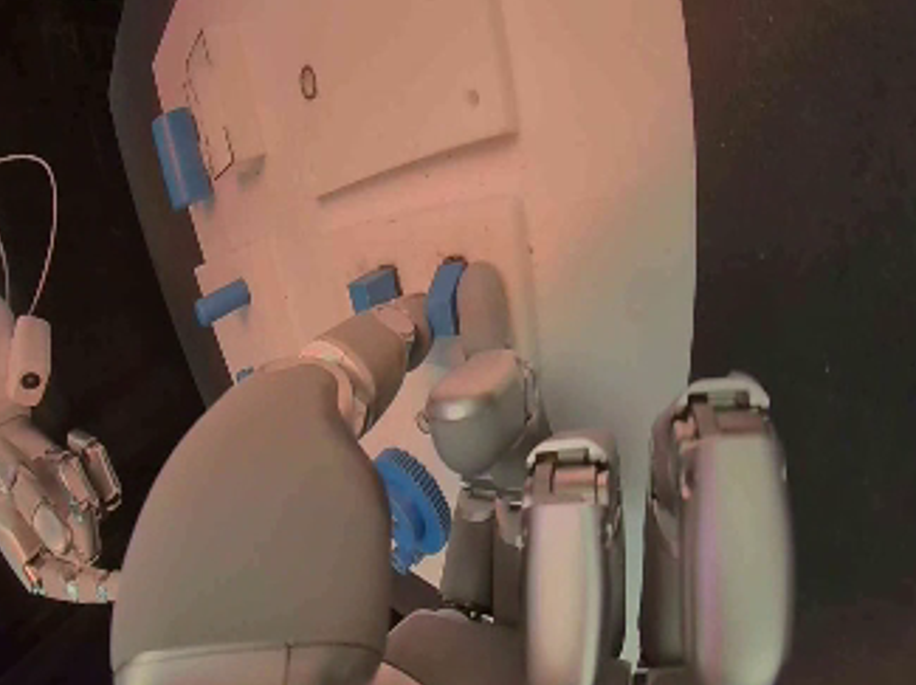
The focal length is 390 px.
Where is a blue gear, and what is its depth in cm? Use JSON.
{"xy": [421, 520], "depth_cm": 21.9}
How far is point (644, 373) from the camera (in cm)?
11.0
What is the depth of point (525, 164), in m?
0.107
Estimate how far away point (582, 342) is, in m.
0.121
